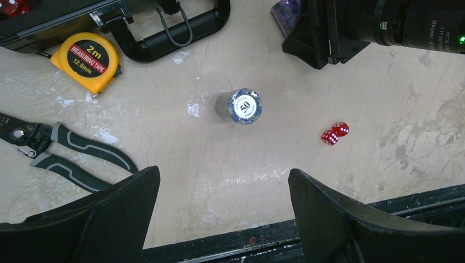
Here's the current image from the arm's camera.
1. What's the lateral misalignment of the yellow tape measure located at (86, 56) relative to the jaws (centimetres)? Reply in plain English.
To be in line with the yellow tape measure located at (86, 56), the fingertips should slide 15.3cm to the left.
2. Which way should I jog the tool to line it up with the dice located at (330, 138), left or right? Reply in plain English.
To reach the dice located at (330, 138), the hand has to go right.
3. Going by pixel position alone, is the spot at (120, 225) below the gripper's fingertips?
Yes.
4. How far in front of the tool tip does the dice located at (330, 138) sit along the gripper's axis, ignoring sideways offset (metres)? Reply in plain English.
The forward offset of the dice located at (330, 138) from the gripper's fingertips along the gripper's axis is 0.152m.
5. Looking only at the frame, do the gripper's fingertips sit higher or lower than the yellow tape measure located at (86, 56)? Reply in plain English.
The gripper's fingertips are lower in the frame.
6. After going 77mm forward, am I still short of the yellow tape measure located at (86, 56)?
Yes.
